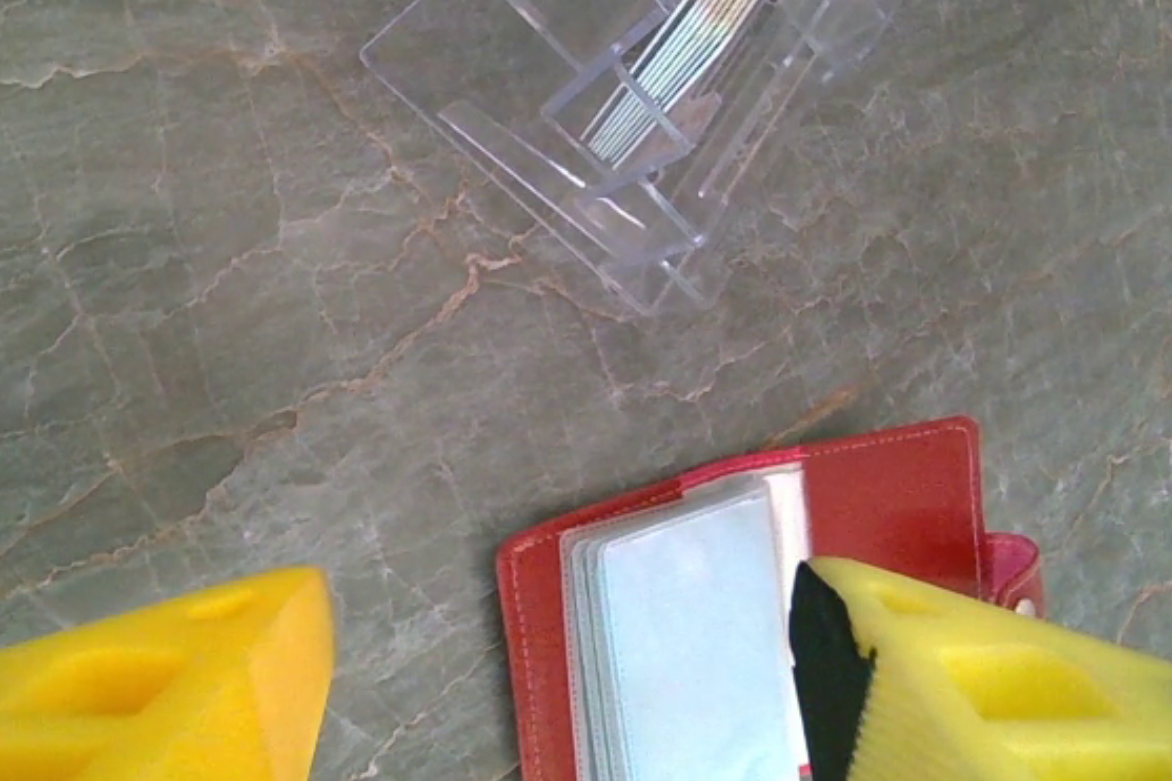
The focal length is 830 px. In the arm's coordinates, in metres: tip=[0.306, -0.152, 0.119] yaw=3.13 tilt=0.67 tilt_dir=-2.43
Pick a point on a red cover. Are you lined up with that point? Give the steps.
Red cover: pixel (893, 495)
Spot straight below the gripper: (324, 443)
Offset right in the picture ≈ 0.168 m
Offset up in the picture ≈ -0.033 m
Picture right, in the arm's axes = (cos(yaw), sin(yaw)) = (cos(3.13), sin(3.13)) = (-1.000, 0.012)
Picture up, in the arm's axes = (-sin(yaw), cos(yaw)) = (-0.012, -1.000)
Move = offset right × picture right + offset up × picture up = 0.168 × (-1.000, 0.012) + (-0.033) × (-0.012, -1.000) = (-0.168, 0.035) m
New position = tip + move = (0.306, -0.152) + (-0.168, 0.035) = (0.138, -0.117) m
Length of the move = √((-0.168)² + 0.035²) = 0.172 m
Lined up (within 0.02 m)? 0.172 ≥ 0.02, so no
